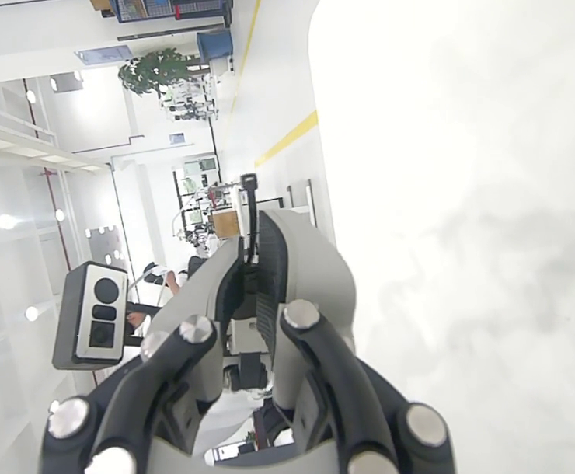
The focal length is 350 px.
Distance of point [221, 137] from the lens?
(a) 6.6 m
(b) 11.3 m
a
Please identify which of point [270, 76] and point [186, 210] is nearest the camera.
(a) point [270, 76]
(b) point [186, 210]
a
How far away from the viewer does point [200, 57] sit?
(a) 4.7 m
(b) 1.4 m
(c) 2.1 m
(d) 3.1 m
a
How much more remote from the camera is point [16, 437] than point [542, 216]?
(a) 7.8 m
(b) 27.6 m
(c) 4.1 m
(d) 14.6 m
c
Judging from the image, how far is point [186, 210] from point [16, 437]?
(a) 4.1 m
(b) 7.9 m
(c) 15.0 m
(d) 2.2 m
a
